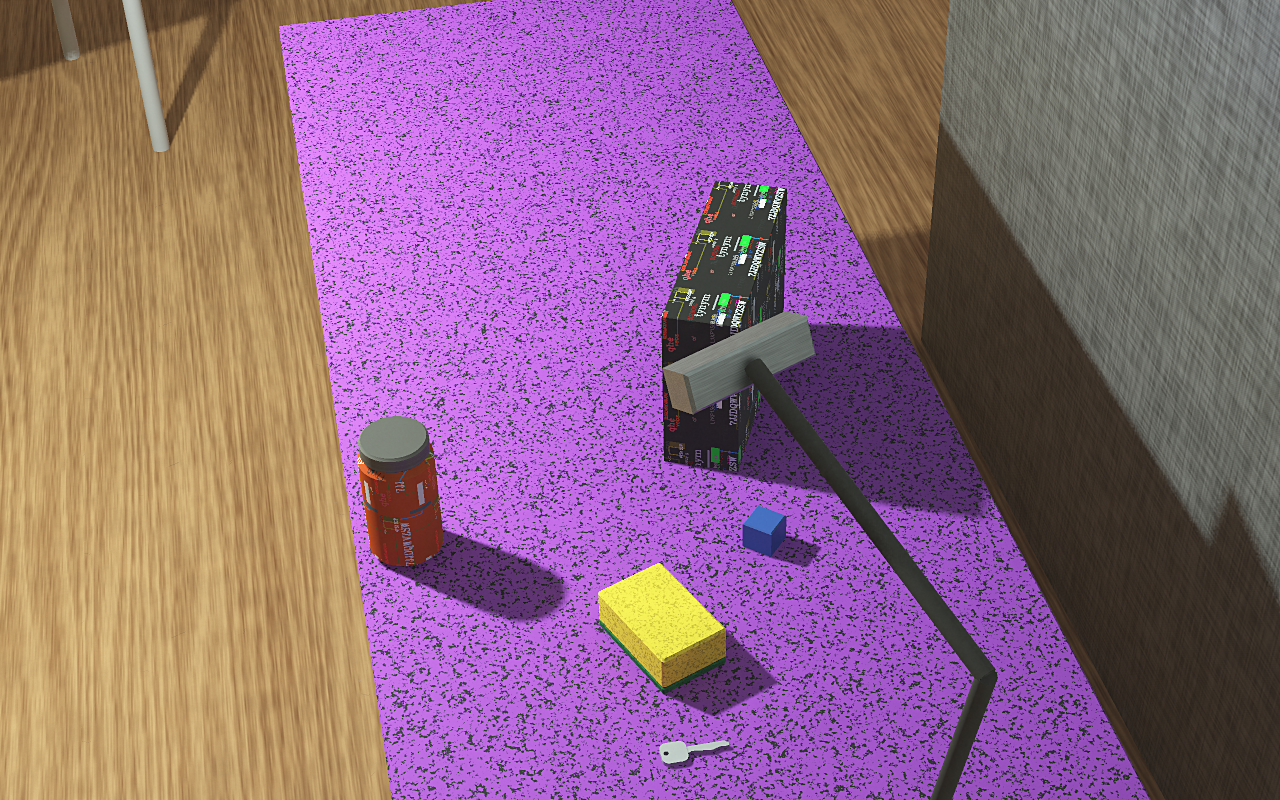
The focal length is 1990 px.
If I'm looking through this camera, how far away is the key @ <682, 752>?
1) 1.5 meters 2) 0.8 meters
1) 1.5 meters
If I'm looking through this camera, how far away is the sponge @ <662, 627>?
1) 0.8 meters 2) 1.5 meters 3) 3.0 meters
2) 1.5 meters
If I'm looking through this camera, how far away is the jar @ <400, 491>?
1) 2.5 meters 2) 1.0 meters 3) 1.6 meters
3) 1.6 meters
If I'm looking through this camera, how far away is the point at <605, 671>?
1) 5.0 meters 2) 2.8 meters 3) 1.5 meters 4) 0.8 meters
3) 1.5 meters
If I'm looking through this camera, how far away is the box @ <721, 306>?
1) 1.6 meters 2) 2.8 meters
1) 1.6 meters
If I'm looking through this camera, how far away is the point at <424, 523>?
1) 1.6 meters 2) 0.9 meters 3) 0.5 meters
1) 1.6 meters
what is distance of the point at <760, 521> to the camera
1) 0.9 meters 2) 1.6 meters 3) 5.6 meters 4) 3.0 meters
2) 1.6 meters
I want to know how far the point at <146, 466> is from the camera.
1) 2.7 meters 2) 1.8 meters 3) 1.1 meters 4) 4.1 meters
1) 2.7 meters
